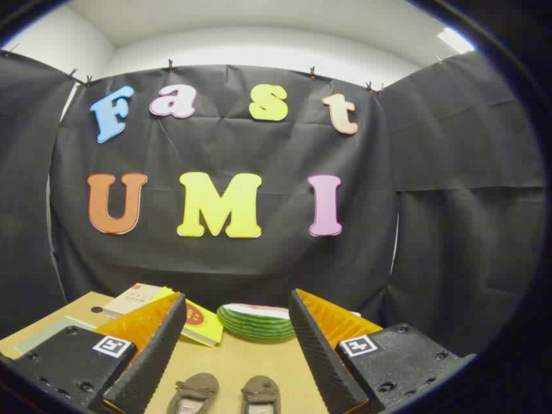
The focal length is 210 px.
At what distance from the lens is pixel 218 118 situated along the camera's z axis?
83.4 cm

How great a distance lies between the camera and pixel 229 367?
16.14 inches

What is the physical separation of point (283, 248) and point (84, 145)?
1.13 meters

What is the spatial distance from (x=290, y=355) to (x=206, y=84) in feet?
4.23

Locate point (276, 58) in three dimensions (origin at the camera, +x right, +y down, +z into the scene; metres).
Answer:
(0.050, -0.937, 0.895)

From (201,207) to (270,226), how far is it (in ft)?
0.94

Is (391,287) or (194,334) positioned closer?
(194,334)

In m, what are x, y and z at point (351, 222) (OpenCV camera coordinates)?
(0.345, 0.075, 0.928)

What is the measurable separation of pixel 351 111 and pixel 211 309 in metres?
1.28

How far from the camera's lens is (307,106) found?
91.4cm

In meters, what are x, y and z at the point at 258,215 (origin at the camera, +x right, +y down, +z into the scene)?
(-0.069, 0.037, 0.846)

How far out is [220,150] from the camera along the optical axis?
83.1 cm

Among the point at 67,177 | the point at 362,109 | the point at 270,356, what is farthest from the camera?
the point at 362,109

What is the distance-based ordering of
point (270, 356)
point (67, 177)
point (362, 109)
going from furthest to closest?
point (362, 109) > point (67, 177) > point (270, 356)

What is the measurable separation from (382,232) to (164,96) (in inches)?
50.34

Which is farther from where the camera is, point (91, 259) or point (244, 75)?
point (244, 75)

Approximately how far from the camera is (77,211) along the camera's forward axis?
0.67m

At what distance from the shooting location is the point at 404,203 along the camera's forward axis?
91.8 centimetres

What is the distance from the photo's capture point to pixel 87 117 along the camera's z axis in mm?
691

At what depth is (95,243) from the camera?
0.69 metres

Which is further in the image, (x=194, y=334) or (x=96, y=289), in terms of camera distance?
(x=96, y=289)

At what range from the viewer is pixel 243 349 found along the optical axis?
20.04 inches

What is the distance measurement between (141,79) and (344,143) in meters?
1.11
